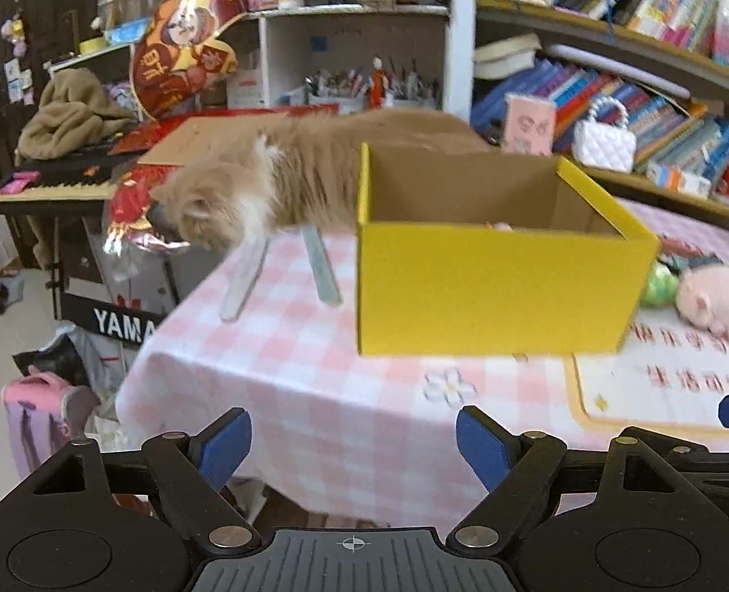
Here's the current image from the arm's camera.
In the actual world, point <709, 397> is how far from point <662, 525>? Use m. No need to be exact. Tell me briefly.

Looks like 0.36 m.

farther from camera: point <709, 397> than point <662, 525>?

Yes.

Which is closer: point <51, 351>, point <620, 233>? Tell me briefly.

Point <620, 233> is closest.

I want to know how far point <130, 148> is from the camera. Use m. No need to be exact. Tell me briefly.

About 0.75 m from the camera.

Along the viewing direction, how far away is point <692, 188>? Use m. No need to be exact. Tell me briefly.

Point <692, 188> sits about 0.64 m away.

